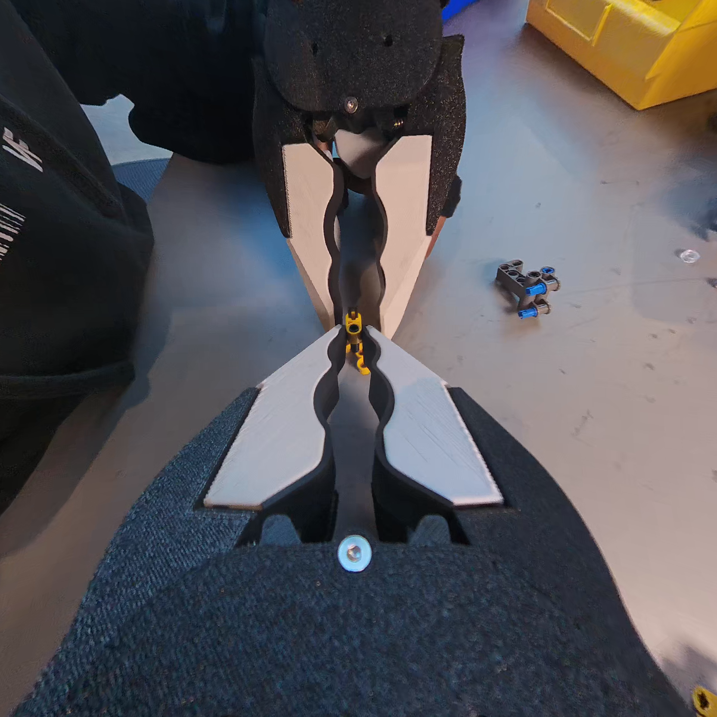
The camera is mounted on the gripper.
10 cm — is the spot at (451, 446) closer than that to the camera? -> yes
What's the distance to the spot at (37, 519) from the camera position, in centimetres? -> 16.0 cm
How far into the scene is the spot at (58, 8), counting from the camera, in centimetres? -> 20.9 cm
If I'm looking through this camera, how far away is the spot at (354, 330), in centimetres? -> 15.0 cm
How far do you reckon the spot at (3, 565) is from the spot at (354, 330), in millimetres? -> 214 mm
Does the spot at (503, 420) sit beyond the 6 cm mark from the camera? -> yes
